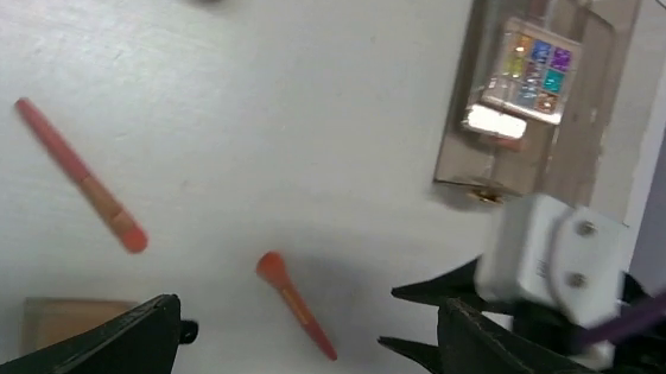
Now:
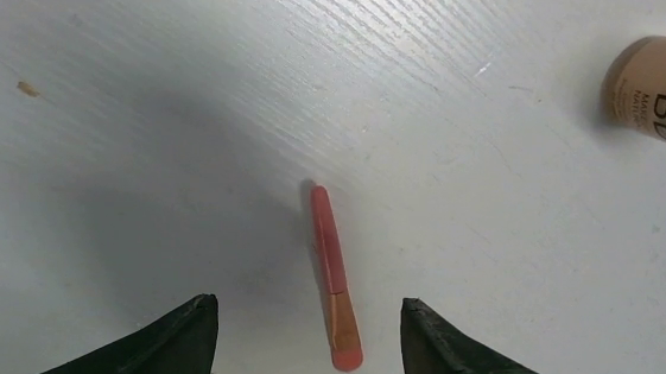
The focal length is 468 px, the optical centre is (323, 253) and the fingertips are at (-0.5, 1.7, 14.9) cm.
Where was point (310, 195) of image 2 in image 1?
[18, 108]
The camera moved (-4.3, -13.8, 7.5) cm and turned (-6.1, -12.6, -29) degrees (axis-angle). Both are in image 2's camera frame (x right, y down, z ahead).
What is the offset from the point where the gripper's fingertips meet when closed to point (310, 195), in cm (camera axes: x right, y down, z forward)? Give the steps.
Match in image 1: (18, 108)
Lens distortion: small
With the camera's turn undone = (18, 108) rotated by (6.1, 12.6, 29) degrees = (244, -33)
Shift in y = -33 - 195 = -228 px
Pixels from centre = -33 - 253 = -286 px
Depth = (focal length * move down - pixels from centre * move ahead) / shift = (468 * (-13.8) - (-286) * 7.5) / (-228) = (-6458.4 - (-2145)) / (-228) = -4313.4 / (-228) = 18.9 cm
Right of the camera = (x - centre x) * depth / focal length = (310 - 323) * 18.9 / 468 = -0.5 cm
Down from the camera = (y - centre y) * depth / focal length = (195 - 253) * 18.9 / 468 = -2.3 cm
From the fingertips = (right, down, depth) - fingertips = (-0.5, -2.3, 18.9) - (-0.5, 1.7, 14.9) = (0.0, -4.0, 4.0) cm
If I closed now, would that point be between the fingertips? no
